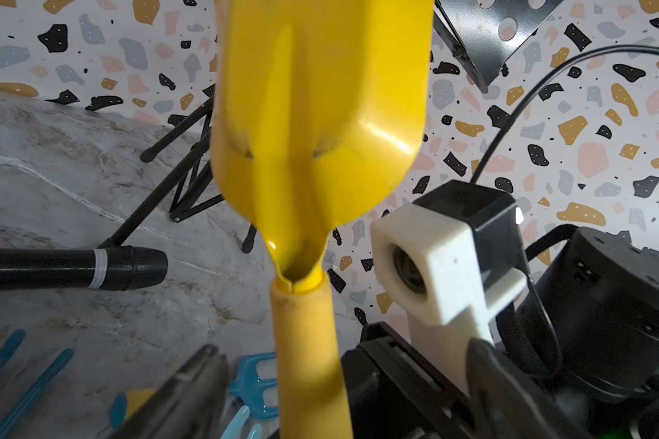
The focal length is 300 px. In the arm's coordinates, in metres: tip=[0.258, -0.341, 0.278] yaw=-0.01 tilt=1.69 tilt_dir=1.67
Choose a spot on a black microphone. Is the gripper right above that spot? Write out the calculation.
Black microphone: at (40, 268)
Where the gripper would land: (347, 357)
Gap right in the image ≈ -0.159 m
Gap up in the image ≈ 0.156 m
Image right, in the arm's axes = (cos(yaw), sin(yaw)) = (cos(-0.01), sin(-0.01)) = (1.000, -0.010)
Image up, in the arm's axes = (-sin(yaw), cos(yaw)) = (0.010, 1.000)
Move = gap right * image right + gap up * image up = -0.159 * (1.000, -0.010) + 0.156 * (0.010, 1.000) = (-0.157, 0.158) m
New position = tip + move = (0.258, -0.341) + (-0.157, 0.158) = (0.101, -0.183) m
Length of the move = sqrt((-0.157)^2 + 0.158^2) = 0.223 m
Lined up (within 0.02 m)? 0.223 >= 0.02, so no
